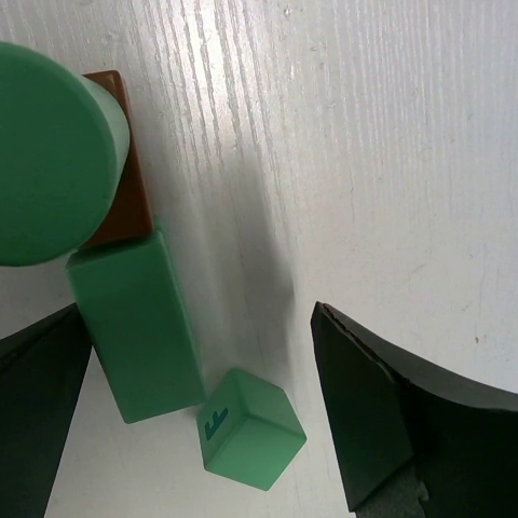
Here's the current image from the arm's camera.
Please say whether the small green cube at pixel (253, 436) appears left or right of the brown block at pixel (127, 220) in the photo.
right
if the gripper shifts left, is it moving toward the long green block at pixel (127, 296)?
Yep
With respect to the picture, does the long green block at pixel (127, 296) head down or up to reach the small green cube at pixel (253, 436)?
down
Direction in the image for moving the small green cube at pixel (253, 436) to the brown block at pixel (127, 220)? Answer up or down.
up
